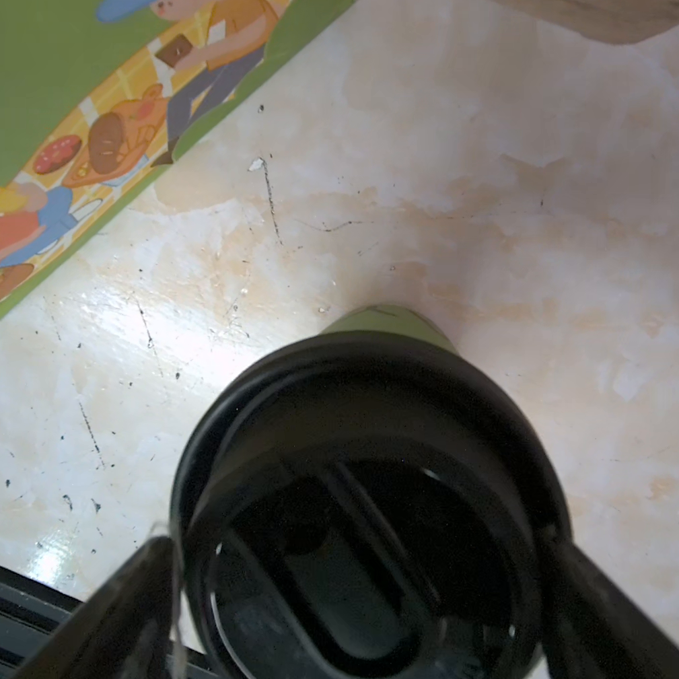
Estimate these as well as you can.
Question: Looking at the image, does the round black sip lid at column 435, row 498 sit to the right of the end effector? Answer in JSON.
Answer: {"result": true}

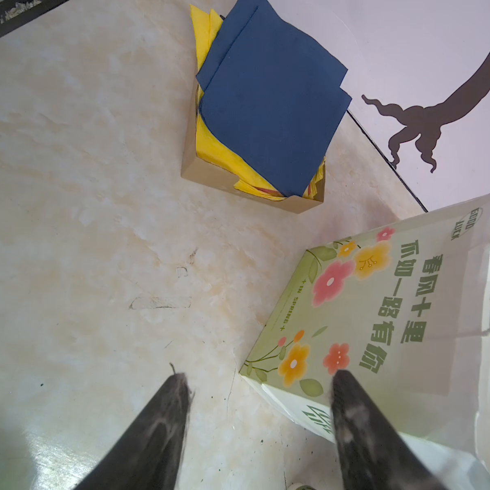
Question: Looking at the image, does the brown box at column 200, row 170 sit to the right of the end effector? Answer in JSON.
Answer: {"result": false}

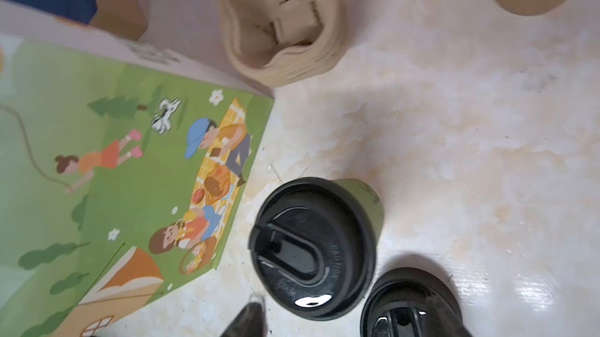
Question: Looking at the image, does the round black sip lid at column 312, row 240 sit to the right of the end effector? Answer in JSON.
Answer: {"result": false}

